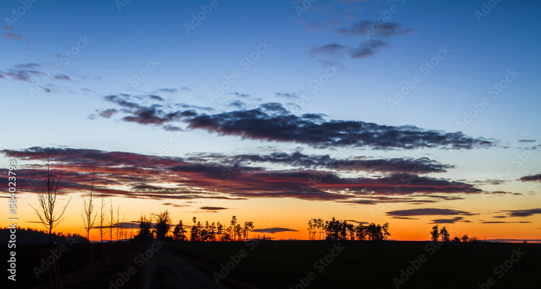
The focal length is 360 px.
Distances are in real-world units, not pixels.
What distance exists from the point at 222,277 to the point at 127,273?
10595 millimetres

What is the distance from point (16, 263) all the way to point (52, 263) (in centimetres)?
4175

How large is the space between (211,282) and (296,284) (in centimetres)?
649

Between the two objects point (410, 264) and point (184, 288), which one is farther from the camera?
point (410, 264)

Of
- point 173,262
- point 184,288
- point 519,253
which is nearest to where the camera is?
point 184,288

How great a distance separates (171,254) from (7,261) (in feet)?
90.8

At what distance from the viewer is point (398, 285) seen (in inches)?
1125

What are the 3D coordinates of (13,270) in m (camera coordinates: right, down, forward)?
(-25.61, 12.55, 36.34)

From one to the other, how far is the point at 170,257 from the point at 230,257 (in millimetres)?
9932

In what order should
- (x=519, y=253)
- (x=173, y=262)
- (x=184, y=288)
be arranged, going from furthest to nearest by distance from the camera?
1. (x=519, y=253)
2. (x=173, y=262)
3. (x=184, y=288)

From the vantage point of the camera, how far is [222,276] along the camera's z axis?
32.4 metres

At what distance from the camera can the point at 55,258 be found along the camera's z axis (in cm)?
1934

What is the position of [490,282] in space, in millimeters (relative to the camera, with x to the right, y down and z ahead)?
(18555, 11617, 30734)

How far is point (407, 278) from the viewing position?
3350 cm

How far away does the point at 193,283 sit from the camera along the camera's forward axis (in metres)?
26.8

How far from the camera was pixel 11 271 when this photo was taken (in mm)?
36312

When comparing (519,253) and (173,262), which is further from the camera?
(519,253)

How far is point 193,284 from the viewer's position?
25.8 meters

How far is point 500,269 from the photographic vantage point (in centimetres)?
4244

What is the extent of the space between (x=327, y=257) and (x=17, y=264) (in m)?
49.0

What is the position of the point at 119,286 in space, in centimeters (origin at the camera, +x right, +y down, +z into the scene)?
(-1079, 1013, 2609)

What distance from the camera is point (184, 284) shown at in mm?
25766
